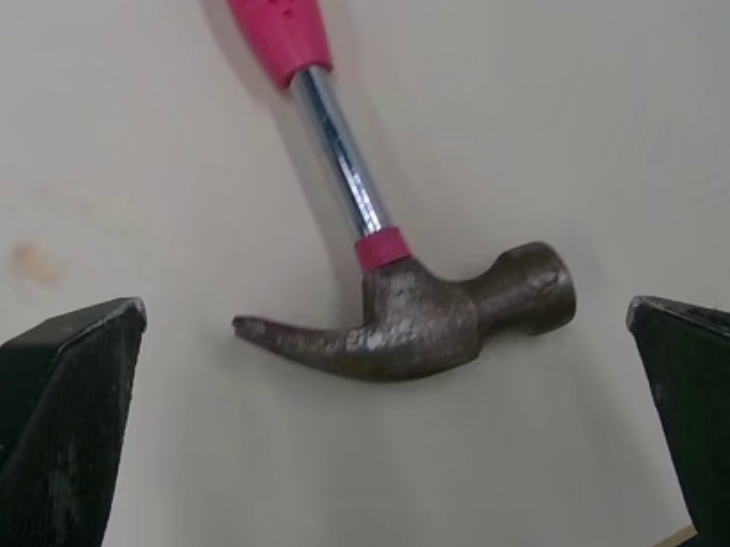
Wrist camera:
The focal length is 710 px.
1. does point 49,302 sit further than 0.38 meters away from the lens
No.
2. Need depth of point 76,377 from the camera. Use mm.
73 millimeters.
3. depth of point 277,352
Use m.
0.154 meters.
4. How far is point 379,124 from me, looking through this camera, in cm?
17.6 centimeters.
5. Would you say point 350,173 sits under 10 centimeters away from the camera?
No.
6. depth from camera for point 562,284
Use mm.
158 millimeters.
